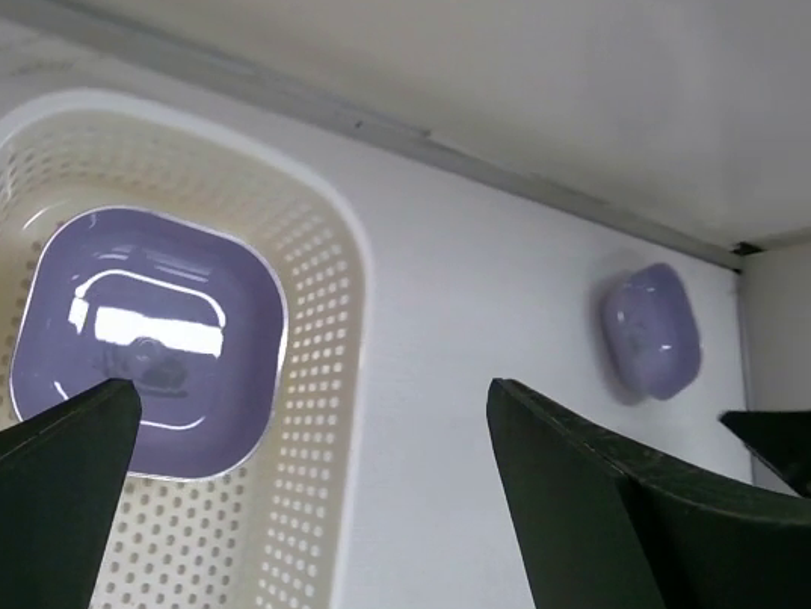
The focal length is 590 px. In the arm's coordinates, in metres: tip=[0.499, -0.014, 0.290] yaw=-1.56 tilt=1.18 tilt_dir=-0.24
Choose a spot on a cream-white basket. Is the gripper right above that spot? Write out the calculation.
Cream-white basket: pixel (219, 574)
Where the gripper would land: (108, 433)
Gap right in the picture ≈ 0.078 m
Gap up in the picture ≈ -0.092 m
Picture right, in the arm's axes = (cos(yaw), sin(yaw)) = (cos(-1.56), sin(-1.56)) = (0.011, -1.000)
Picture up, in the arm's axes = (-sin(yaw), cos(yaw)) = (1.000, 0.011)
Move = gap right * picture right + gap up * picture up = 0.078 * (0.011, -1.000) + (-0.092) * (1.000, 0.011) = (-0.091, -0.079) m
New position = tip + move = (0.499, -0.014) + (-0.091, -0.079) = (0.408, -0.093) m
Length of the move = sqrt((-0.091)^2 + (-0.079)^2) = 0.121 m
Lined up (within 0.02 m)? 0.121 >= 0.02, so no
